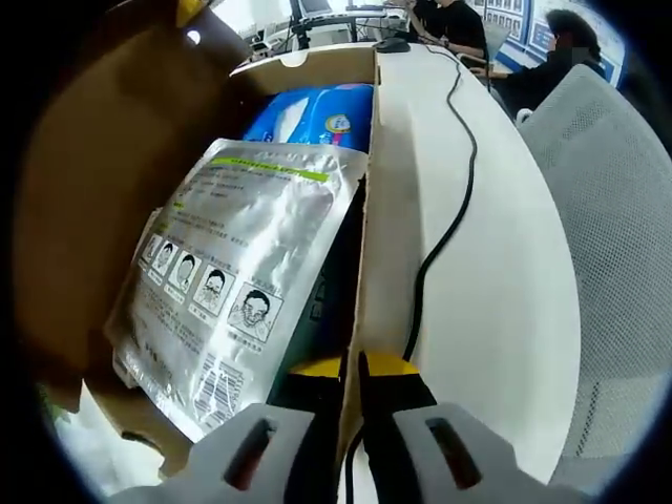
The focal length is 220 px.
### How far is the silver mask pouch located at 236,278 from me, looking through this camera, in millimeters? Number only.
81

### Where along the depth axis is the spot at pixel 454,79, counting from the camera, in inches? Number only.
10.1

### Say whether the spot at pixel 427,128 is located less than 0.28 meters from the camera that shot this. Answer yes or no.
Yes

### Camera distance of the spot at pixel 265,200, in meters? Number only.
0.096

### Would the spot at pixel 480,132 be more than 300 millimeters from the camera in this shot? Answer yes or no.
No

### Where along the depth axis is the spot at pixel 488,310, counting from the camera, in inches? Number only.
4.7

